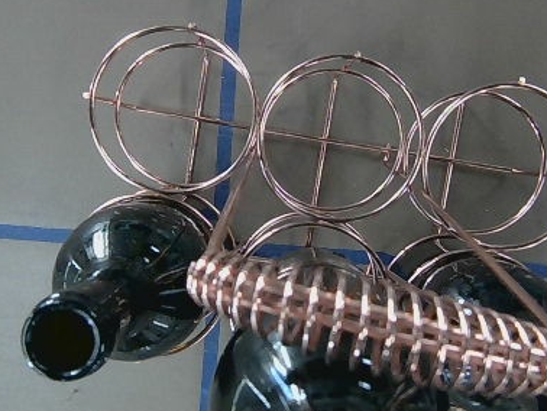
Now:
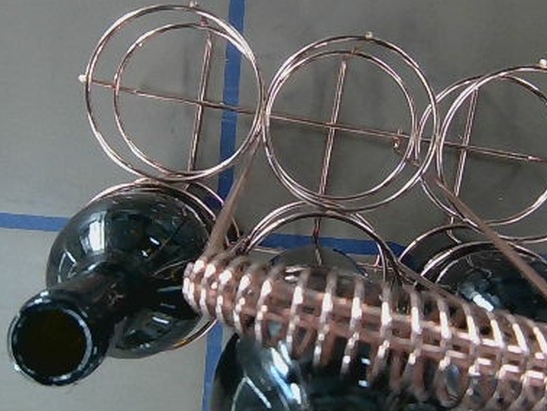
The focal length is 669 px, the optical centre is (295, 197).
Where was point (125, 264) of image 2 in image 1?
[128, 270]
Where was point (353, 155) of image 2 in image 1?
[344, 168]
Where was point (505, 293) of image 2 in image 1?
[487, 297]
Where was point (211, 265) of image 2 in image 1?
[212, 263]
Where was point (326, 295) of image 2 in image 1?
[313, 289]
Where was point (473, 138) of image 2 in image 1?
[459, 151]
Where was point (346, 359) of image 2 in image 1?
[331, 345]
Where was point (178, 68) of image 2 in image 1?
[176, 85]
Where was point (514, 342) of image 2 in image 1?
[479, 331]
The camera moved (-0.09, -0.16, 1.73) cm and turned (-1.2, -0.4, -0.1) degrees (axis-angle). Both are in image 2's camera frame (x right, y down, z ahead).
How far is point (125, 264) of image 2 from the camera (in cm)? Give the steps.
In image 1: (128, 270)
Lens distortion: small
With the camera's turn undone = (128, 270) rotated by (1.2, 0.4, 0.1) degrees = (133, 255)
Parallax in y = 255 - 264 = -9 px, too small to triangulate
Estimated depth: about 24.7 cm
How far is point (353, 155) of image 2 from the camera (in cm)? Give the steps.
In image 1: (344, 168)
Lens distortion: small
With the camera's turn undone = (344, 168) rotated by (1.2, 0.4, 0.1) degrees = (349, 154)
Parallax in x = 349 - 353 = -4 px, too small to triangulate
Estimated depth: about 43.8 cm
